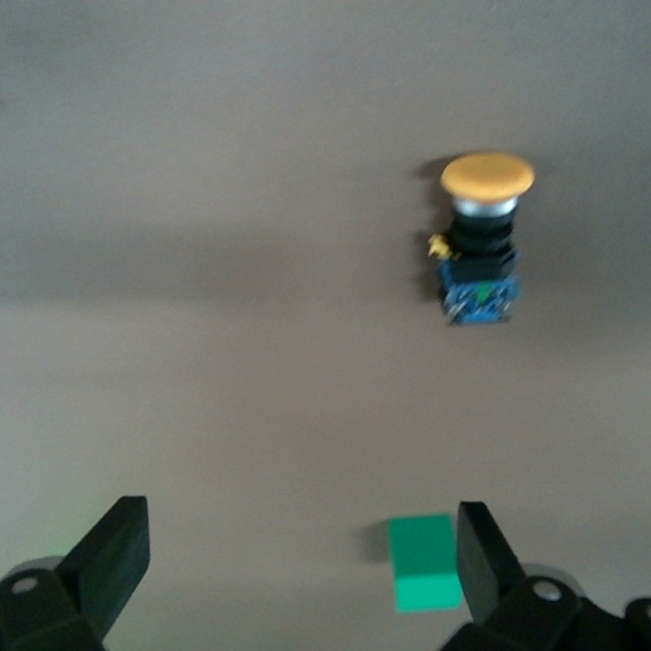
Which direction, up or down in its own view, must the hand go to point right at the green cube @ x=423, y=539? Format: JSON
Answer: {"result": "down"}
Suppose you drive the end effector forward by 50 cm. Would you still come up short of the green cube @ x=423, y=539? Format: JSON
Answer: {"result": false}
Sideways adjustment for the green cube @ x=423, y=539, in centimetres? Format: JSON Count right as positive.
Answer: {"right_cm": 7.6}
